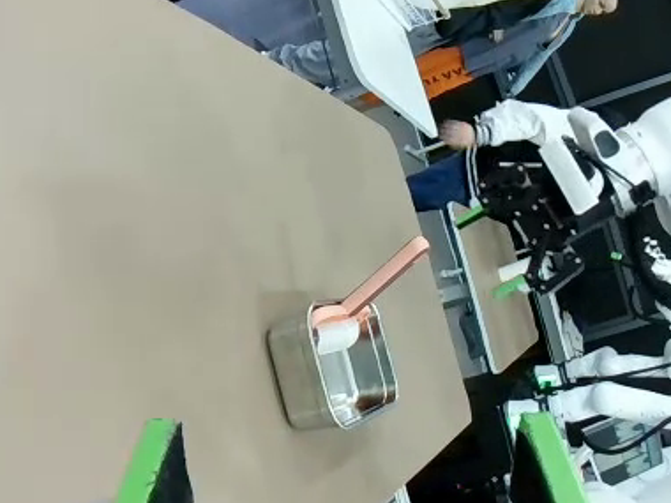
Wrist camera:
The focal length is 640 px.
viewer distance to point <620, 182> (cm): 62
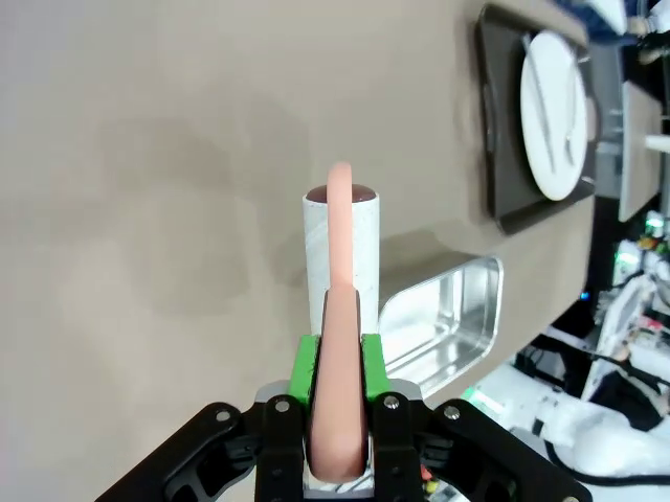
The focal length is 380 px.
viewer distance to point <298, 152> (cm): 29
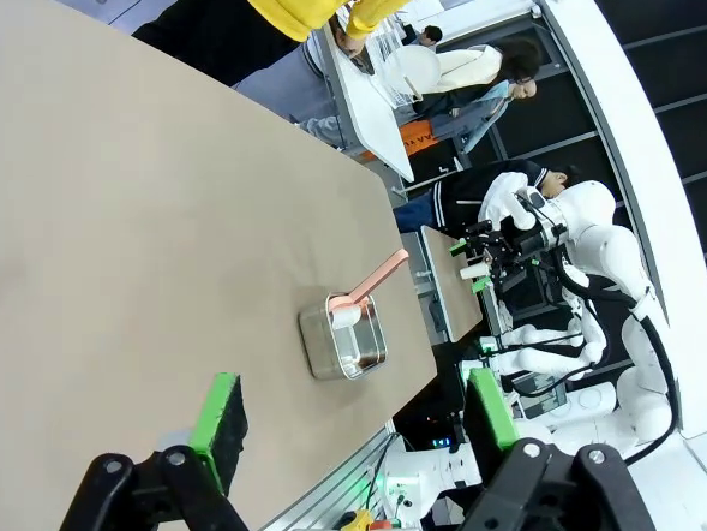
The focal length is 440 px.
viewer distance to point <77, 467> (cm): 26
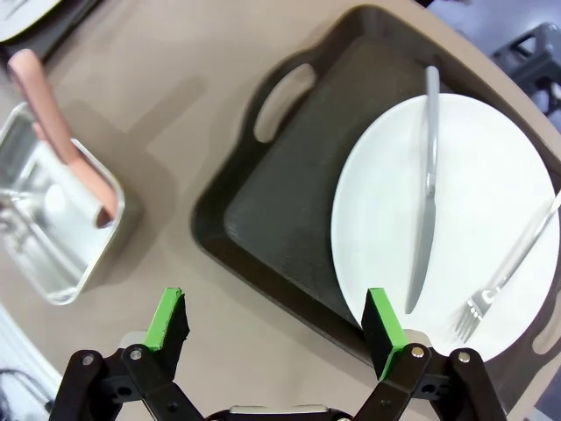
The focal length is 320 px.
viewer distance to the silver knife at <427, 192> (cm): 26
